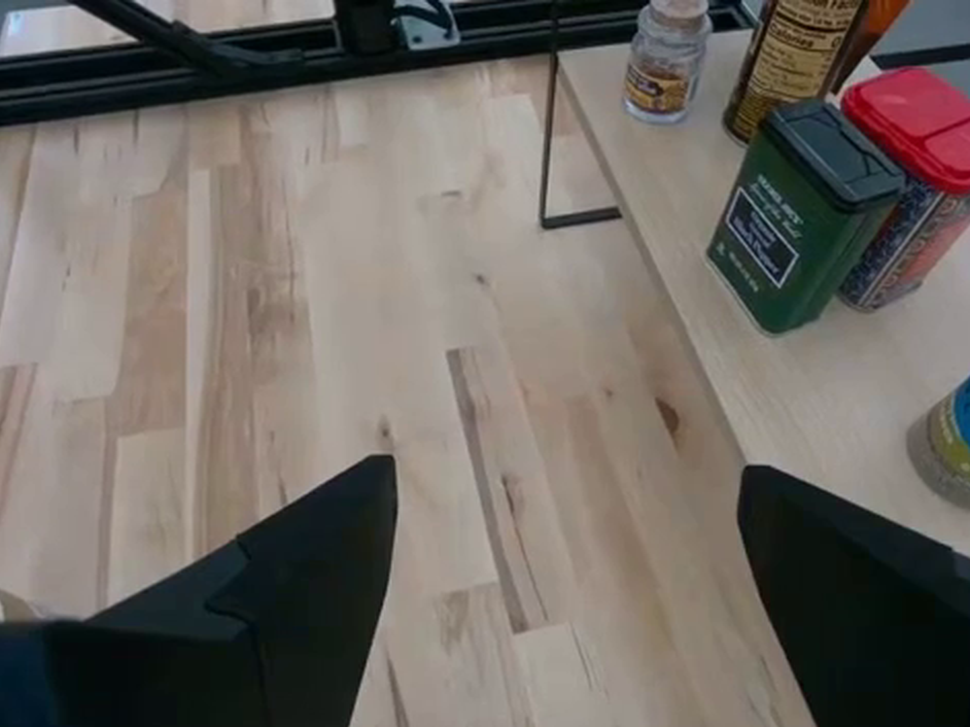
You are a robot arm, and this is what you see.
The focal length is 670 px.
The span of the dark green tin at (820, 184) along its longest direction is 84 mm.
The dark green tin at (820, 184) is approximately 59 mm in width.
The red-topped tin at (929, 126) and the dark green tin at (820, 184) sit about 60 mm from each other.
